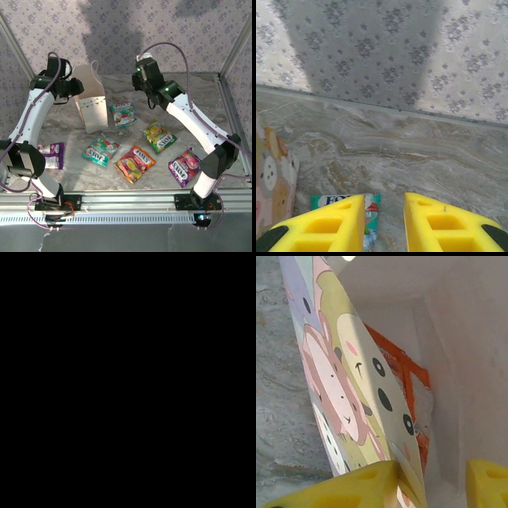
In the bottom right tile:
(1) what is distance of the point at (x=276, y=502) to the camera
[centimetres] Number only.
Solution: 7.2
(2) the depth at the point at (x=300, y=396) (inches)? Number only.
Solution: 12.9
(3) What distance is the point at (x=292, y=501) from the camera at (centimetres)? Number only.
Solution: 7.1
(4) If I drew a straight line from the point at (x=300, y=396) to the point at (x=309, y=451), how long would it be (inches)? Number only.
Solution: 2.3
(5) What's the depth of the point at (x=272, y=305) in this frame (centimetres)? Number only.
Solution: 32.8
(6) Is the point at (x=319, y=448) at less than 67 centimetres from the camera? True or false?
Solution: True.
